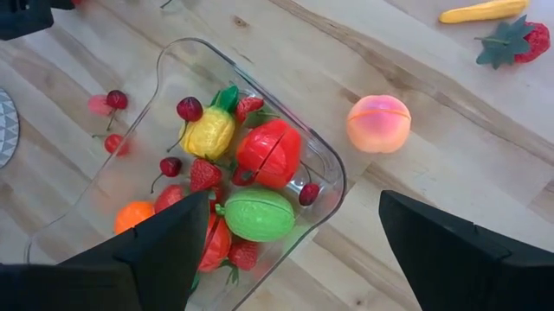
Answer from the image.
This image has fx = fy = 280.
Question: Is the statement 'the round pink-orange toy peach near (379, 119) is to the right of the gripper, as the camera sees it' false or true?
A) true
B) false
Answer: A) true

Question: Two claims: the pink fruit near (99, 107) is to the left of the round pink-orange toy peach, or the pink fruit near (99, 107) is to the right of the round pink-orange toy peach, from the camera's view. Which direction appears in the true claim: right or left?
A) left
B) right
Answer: A) left

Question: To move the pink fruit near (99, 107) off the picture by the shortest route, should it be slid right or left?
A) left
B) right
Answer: A) left

